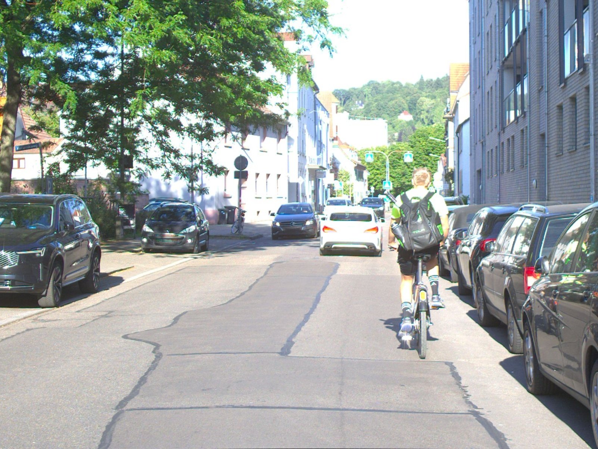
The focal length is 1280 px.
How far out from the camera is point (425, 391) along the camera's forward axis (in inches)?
410

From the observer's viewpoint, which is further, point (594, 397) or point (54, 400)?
point (54, 400)

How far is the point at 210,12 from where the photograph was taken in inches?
1187

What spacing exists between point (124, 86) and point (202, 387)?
31.3 meters

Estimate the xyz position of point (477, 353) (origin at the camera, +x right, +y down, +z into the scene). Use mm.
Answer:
(1864, 1330, 13333)

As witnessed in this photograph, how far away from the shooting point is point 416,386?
10.6m

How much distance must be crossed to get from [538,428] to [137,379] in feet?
12.3

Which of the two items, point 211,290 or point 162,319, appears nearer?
point 162,319

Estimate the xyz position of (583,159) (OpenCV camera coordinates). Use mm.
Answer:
(6632, -1511, 29722)

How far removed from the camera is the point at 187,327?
15910 mm

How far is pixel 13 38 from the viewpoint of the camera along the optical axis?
27.4 meters

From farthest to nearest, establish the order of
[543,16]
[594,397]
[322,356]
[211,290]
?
[543,16] → [211,290] → [322,356] → [594,397]

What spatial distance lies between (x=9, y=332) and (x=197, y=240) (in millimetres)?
22213

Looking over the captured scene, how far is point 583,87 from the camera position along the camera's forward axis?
2995cm

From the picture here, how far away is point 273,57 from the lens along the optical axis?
34.7 m

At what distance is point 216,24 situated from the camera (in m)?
34.1

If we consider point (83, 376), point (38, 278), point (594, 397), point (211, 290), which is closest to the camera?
point (594, 397)

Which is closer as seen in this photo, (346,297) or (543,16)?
(346,297)

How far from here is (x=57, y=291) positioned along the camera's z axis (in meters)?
19.8

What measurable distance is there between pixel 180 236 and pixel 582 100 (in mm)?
13381

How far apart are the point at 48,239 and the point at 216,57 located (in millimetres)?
14565

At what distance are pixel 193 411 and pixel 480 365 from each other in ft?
12.8

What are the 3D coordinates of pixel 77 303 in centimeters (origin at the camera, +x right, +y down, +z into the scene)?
(-365, 130, 2116)
